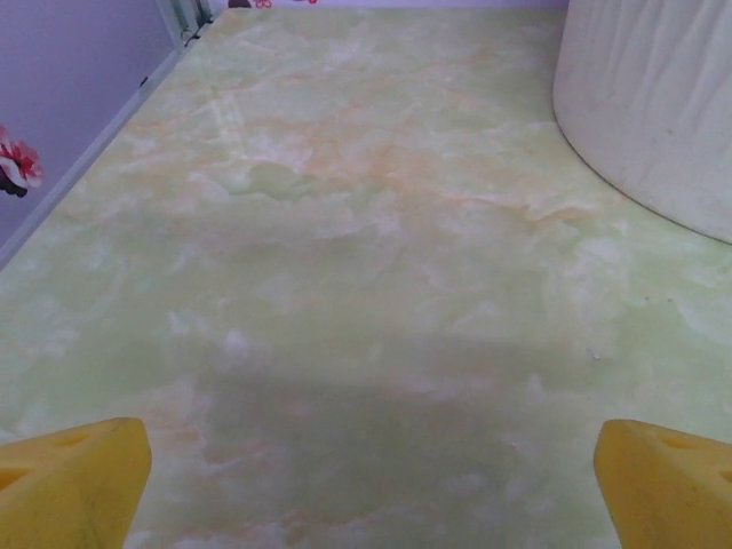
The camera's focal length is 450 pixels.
Query: What is the distance between the camera and pixel x=22, y=317, in millimetres?
Result: 197 mm
Query: What is the distance between the camera and the table seen at x=344, y=229, in millimetres?
Result: 214 mm
Query: What is the distance between the camera and pixel x=604, y=54, in millimetres?
Result: 192 mm
Query: What is the distance between the camera and the bin seen at x=652, y=103, in millimetres?
Result: 182 mm
Query: What is the distance between the camera and pixel x=673, y=235, in millimetres?
Result: 196 mm
Query: What is the distance between the camera and pixel x=331, y=493, in millimetres?
Result: 144 mm
